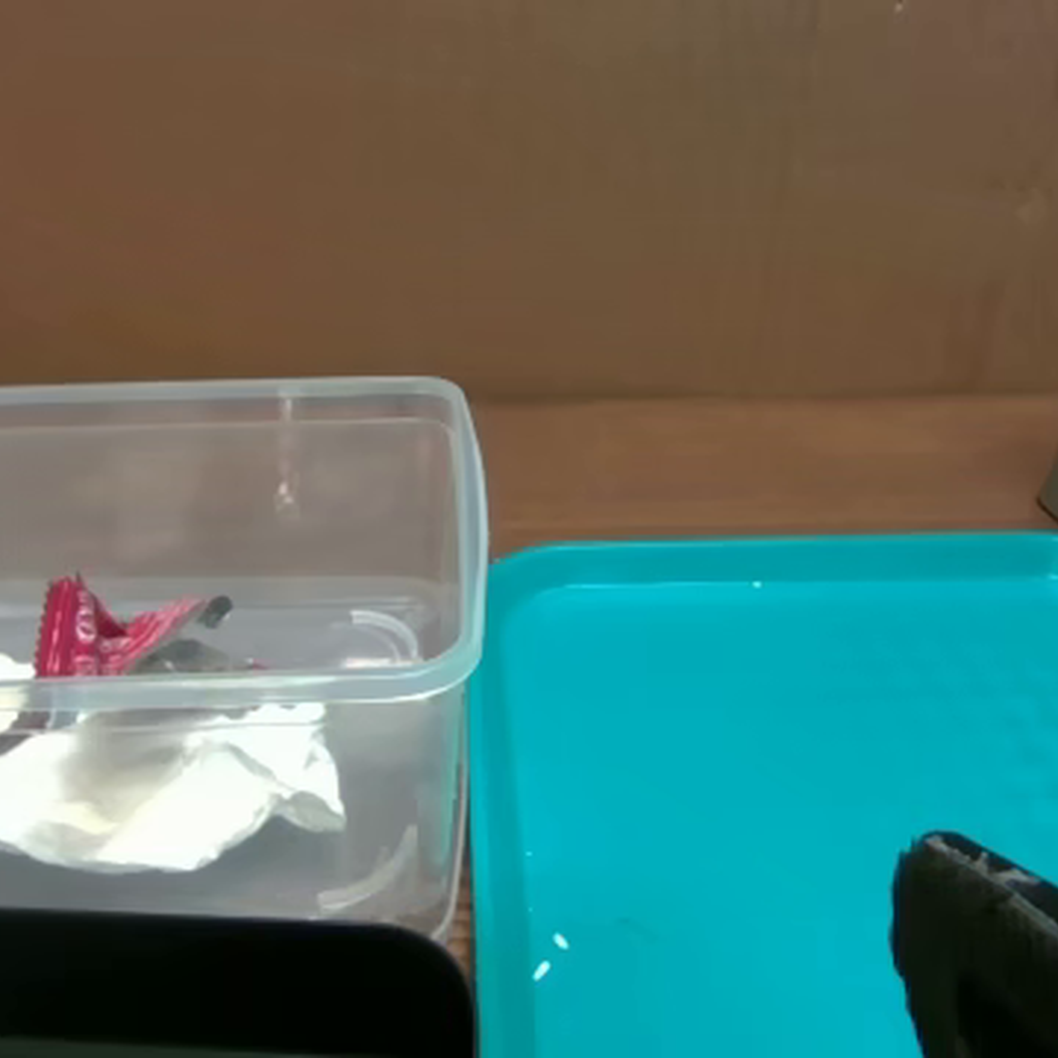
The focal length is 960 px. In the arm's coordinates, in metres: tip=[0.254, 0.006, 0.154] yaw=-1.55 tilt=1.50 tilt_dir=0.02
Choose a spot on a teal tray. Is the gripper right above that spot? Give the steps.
Teal tray: at (771, 703)
Going straight down, the gripper lands: below the picture
Offset right in the picture ≈ 0.121 m
Offset up in the picture ≈ 0.213 m
Picture right, in the arm's axes = (cos(yaw), sin(yaw)) = (cos(-1.55), sin(-1.55)) = (0.021, -1.000)
Picture up, in the arm's axes = (-sin(yaw), cos(yaw)) = (1.000, 0.021)
Move = offset right × picture right + offset up × picture up = 0.121 × (0.021, -1.000) + 0.213 × (1.000, 0.021) = (0.216, -0.117) m
New position = tip + move = (0.254, 0.006) + (0.216, -0.117) = (0.470, -0.111) m
Distance to move = √(0.216² + (-0.117)²) = 0.246 m
Lined up (within 0.02 m)? 0.246 ≥ 0.02, so no
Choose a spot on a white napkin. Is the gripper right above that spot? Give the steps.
White napkin: at (104, 797)
Going straight down, the gripper lands: below the picture
Offset right in the picture ≈ -0.098 m
Offset up in the picture ≈ 0.132 m
Picture right, in the arm's axes = (cos(yaw), sin(yaw)) = (cos(-1.55), sin(-1.55)) = (0.021, -1.000)
Picture up, in the arm's axes = (-sin(yaw), cos(yaw)) = (1.000, 0.021)
Move = offset right × picture right + offset up × picture up = -0.098 × (0.021, -1.000) + 0.132 × (1.000, 0.021) = (0.130, 0.101) m
New position = tip + move = (0.254, 0.006) + (0.130, 0.101) = (0.384, 0.107) m
Distance to move = √(0.130² + 0.101²) = 0.165 m
Lined up (within 0.02 m)? 0.165 ≥ 0.02, so no
